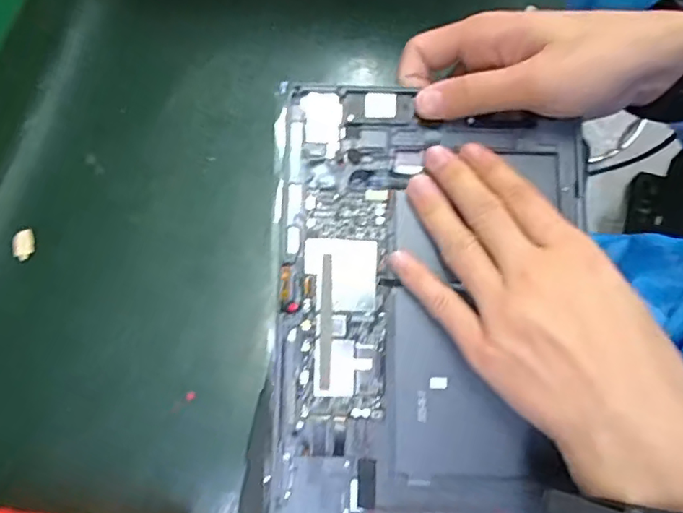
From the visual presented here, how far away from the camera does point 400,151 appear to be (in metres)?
0.318

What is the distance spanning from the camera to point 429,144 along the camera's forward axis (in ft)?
1.050

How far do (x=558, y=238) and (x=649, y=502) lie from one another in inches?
4.60

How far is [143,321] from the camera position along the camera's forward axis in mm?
344

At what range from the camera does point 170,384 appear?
0.333 m

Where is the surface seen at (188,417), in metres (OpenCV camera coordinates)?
(-0.093, 0.098, 0.327)

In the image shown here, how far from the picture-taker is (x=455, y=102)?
308 mm

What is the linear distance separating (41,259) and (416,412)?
0.252 m

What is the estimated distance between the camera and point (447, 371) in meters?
0.297

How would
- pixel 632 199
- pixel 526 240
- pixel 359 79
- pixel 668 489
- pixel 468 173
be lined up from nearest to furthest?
1. pixel 668 489
2. pixel 526 240
3. pixel 468 173
4. pixel 359 79
5. pixel 632 199

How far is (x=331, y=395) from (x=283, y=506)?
2.41 inches

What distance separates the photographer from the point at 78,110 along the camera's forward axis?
1.218ft

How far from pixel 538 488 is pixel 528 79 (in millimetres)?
213

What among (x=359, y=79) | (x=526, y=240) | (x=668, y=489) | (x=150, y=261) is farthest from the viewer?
(x=359, y=79)

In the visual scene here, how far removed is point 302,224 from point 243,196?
3.03 inches

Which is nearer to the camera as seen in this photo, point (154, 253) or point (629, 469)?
point (629, 469)

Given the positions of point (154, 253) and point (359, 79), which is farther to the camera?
point (359, 79)

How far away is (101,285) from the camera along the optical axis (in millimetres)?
346

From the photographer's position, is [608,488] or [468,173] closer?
[608,488]

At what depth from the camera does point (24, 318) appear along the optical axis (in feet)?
1.097

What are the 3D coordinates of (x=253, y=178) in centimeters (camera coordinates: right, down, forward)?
(-6.0, -5.3, 37.0)

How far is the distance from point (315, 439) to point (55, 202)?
0.228 metres

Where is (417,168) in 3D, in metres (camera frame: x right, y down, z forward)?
(0.044, -0.050, 0.318)
